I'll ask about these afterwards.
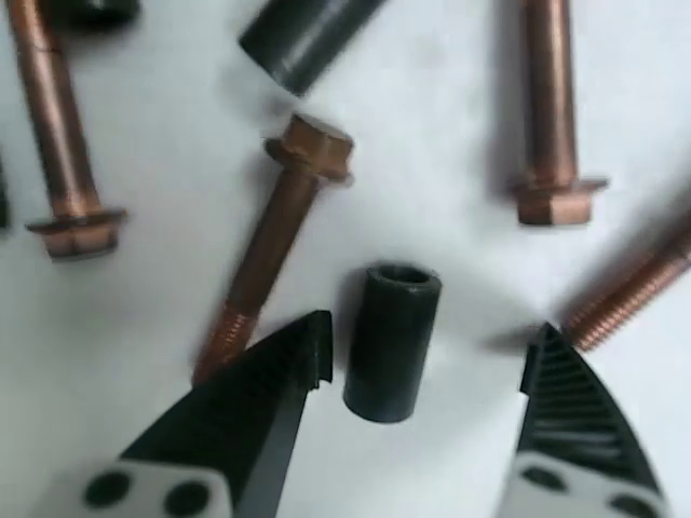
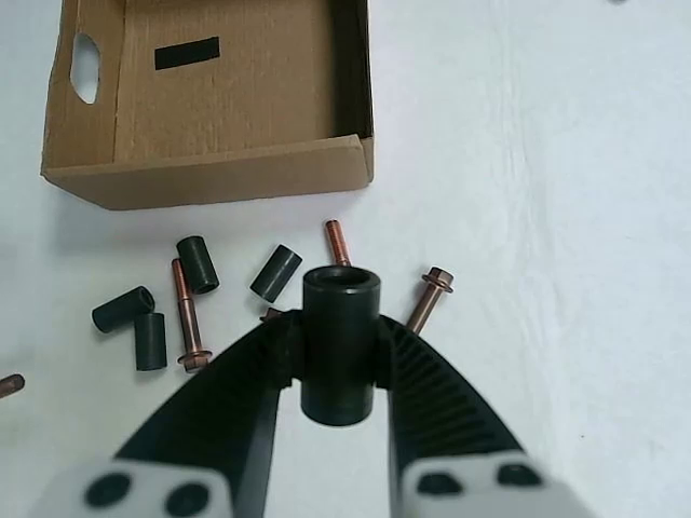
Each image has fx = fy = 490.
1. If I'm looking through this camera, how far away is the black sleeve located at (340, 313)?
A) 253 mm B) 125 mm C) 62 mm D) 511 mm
B) 125 mm
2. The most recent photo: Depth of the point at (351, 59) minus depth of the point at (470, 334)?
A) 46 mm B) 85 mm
A) 46 mm
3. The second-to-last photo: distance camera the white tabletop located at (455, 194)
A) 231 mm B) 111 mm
B) 111 mm
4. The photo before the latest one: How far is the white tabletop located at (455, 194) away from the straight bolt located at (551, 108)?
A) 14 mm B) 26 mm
B) 26 mm
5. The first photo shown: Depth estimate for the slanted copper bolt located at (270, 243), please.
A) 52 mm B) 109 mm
B) 109 mm
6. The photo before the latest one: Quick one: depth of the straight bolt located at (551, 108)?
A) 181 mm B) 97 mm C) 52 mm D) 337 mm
B) 97 mm
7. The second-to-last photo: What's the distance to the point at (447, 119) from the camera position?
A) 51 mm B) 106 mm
B) 106 mm
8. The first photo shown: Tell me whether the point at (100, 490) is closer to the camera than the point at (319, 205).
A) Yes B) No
A) Yes
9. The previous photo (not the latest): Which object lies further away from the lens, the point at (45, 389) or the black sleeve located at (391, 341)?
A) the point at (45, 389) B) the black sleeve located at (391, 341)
A) the point at (45, 389)
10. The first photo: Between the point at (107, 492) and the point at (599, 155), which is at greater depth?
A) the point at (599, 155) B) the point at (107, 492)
A) the point at (599, 155)
